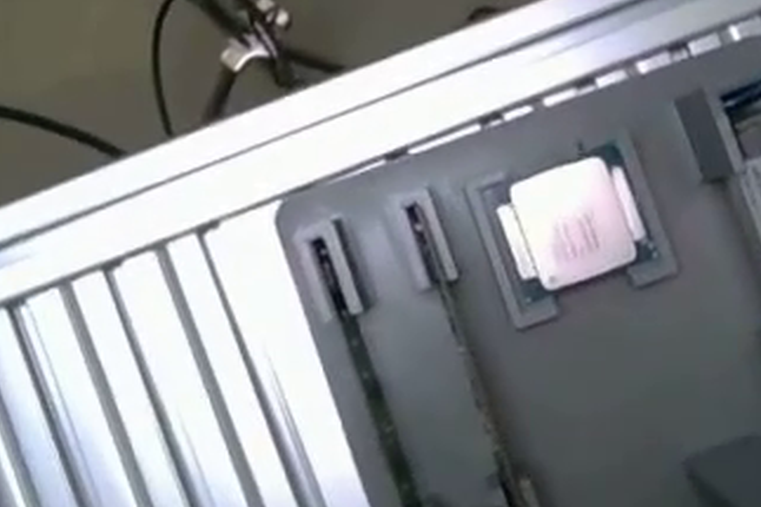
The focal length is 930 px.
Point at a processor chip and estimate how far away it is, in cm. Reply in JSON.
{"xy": [573, 218], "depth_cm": 34.3}
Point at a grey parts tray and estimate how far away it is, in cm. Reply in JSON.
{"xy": [620, 373], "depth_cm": 35.2}
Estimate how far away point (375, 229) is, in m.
0.355
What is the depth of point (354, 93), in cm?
36.7
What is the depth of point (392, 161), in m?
0.358
